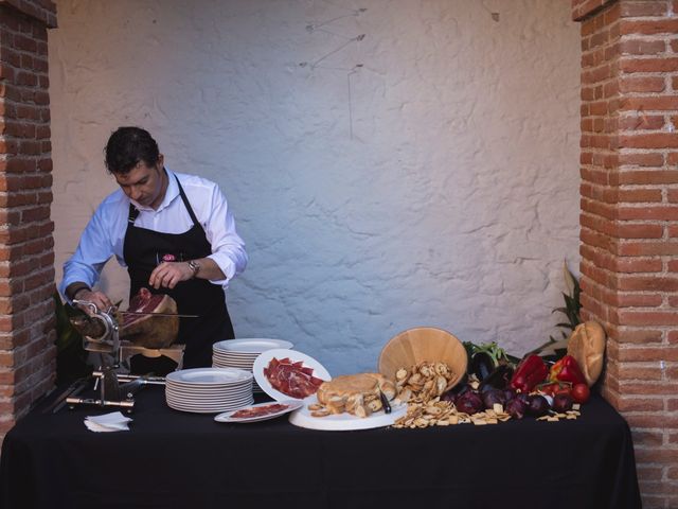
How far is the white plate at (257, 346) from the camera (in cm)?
433.6
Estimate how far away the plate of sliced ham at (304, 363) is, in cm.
404.7
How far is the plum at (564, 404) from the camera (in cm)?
389.1
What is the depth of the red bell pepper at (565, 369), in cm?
419.5
